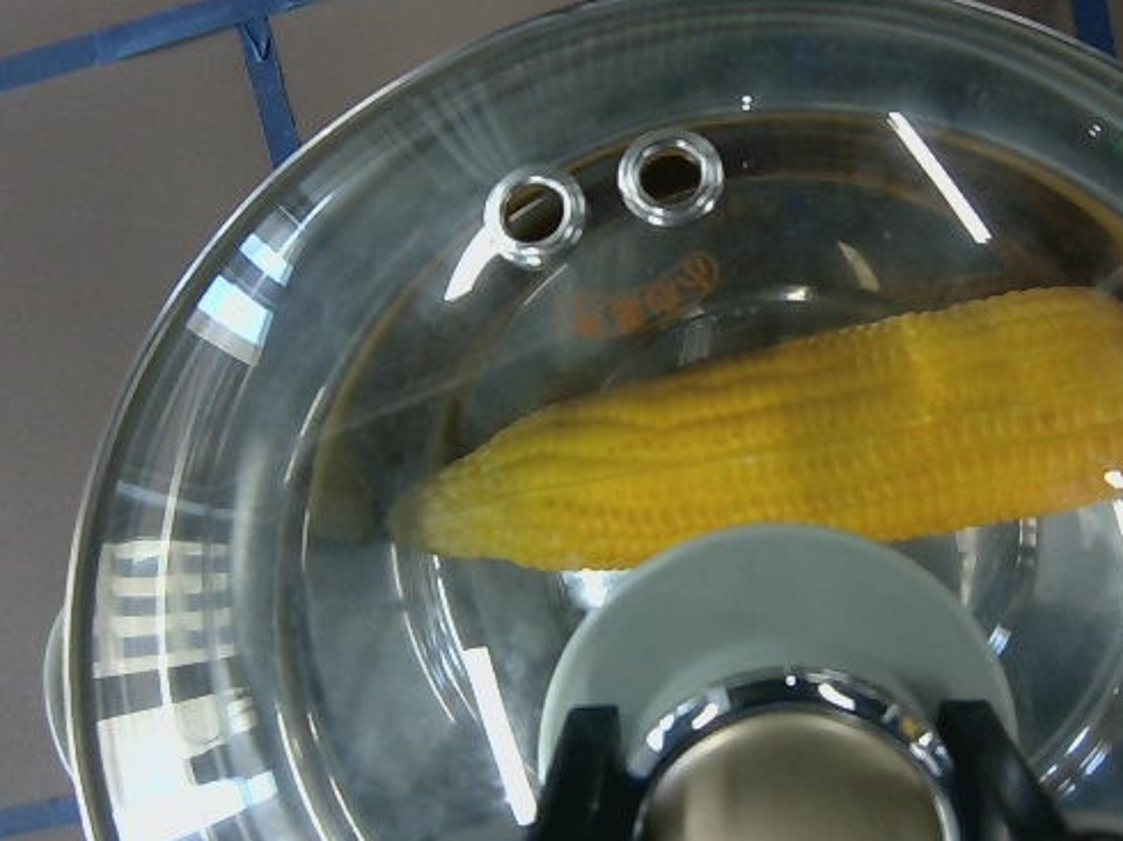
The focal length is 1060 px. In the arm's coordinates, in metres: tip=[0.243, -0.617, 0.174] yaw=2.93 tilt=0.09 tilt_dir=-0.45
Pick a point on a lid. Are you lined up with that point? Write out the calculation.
Lid: at (679, 253)
Where the gripper would land: (777, 759)
Error right in the picture ≈ -0.024 m
Error up in the picture ≈ 0.080 m
Picture right, in the arm's axes = (cos(yaw), sin(yaw)) = (cos(2.93), sin(2.93)) = (-0.978, 0.210)
Picture up, in the arm's axes = (-sin(yaw), cos(yaw)) = (-0.210, -0.978)
Move = error right · picture right + error up · picture up = -0.024 · (-0.978, 0.210) + 0.080 · (-0.210, -0.978) = (0.007, -0.083) m
Target = tip + move = (0.243, -0.617) + (0.007, -0.083) = (0.250, -0.700) m
Distance to move = √(0.007² + (-0.083)²) = 0.083 m
Lined up (within 0.02 m)? 0.083 ≥ 0.02, so no
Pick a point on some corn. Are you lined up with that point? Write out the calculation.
Corn: at (1016, 404)
Where the gripper would land: (777, 759)
Error right in the picture ≈ 0.050 m
Error up in the picture ≈ 0.045 m
Picture right, in the arm's axes = (cos(yaw), sin(yaw)) = (cos(2.93), sin(2.93)) = (-0.978, 0.210)
Picture up, in the arm's axes = (-sin(yaw), cos(yaw)) = (-0.210, -0.978)
Move = error right · picture right + error up · picture up = 0.050 · (-0.978, 0.210) + 0.045 · (-0.210, -0.978) = (-0.058, -0.034) m
Target = tip + move = (0.243, -0.617) + (-0.058, -0.034) = (0.185, -0.651) m
Distance to move = √((-0.058)² + (-0.034)²) = 0.067 m
Lined up (within 0.02 m)? 0.067 ≥ 0.02, so no
